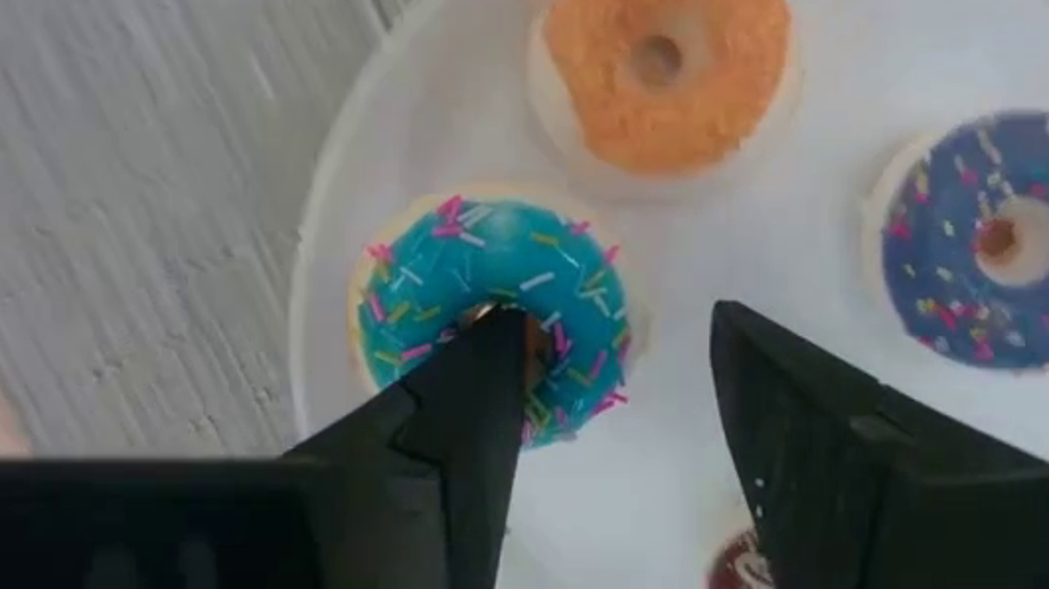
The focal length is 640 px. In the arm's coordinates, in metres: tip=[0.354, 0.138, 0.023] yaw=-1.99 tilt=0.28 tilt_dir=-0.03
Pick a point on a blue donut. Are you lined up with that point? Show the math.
Blue donut: at (512, 248)
Spot straight below the gripper: (628, 343)
Gap right in the picture ≈ -0.018 m
Gap up in the picture ≈ 0.017 m
Picture right, in the arm's axes = (cos(yaw), sin(yaw)) = (cos(-1.99), sin(-1.99)) = (-0.407, -0.913)
Picture up, in the arm's axes = (-sin(yaw), cos(yaw)) = (0.913, -0.407)
Move = gap right × picture right + gap up × picture up = -0.018 × (-0.407, -0.913) + 0.017 × (0.913, -0.407) = (0.023, 0.010) m
Target = tip + move = (0.354, 0.138) + (0.023, 0.010) = (0.377, 0.148) m
Distance to move = √(0.023² + 0.010²) = 0.025 m
Lined up (within 0.02 m)? 0.025 ≥ 0.02, so no
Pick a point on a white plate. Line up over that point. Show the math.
White plate: at (826, 113)
Spot straight below the gripper: (628, 343)
Gap right in the picture ≈ 0.038 m
Gap up in the picture ≈ 0.040 m
Picture right, in the arm's axes = (cos(yaw), sin(yaw)) = (cos(-1.99), sin(-1.99)) = (-0.407, -0.913)
Picture up, in the arm's axes = (-sin(yaw), cos(yaw)) = (0.913, -0.407)
Move = gap right × picture right + gap up × picture up = 0.038 × (-0.407, -0.913) + 0.040 × (0.913, -0.407) = (0.021, -0.051) m
Target = tip + move = (0.354, 0.138) + (0.021, -0.051) = (0.375, 0.087) m
Distance to move = √(0.021² + (-0.051)²) = 0.055 m
Lined up before the move (within 0.02 m)? 0.055 ≥ 0.02, so no
